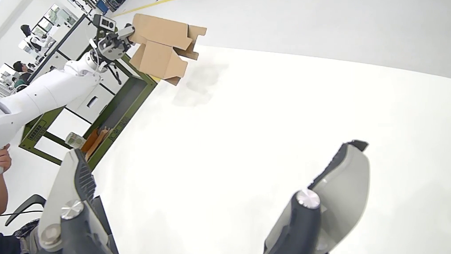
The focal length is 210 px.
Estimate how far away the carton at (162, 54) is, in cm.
56.2
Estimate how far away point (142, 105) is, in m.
0.775
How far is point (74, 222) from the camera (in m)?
0.072
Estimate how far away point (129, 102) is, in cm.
125.5
